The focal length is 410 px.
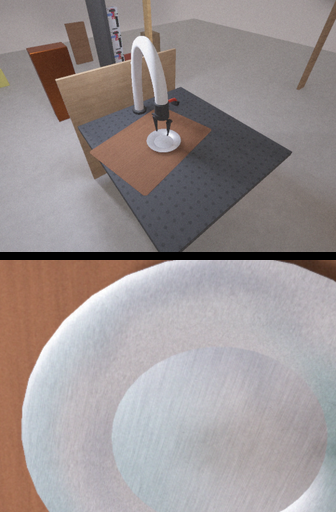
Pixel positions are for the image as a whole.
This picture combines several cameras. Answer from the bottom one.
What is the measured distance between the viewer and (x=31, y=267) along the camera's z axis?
6.86 inches

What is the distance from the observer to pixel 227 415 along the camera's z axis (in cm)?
19.2

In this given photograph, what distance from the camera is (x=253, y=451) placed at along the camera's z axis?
0.200 meters

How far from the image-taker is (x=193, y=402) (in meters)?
0.191

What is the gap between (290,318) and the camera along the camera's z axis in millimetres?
162

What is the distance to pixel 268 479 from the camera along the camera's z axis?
0.206 metres

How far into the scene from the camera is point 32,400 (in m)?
0.185

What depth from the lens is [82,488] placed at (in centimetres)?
20.9
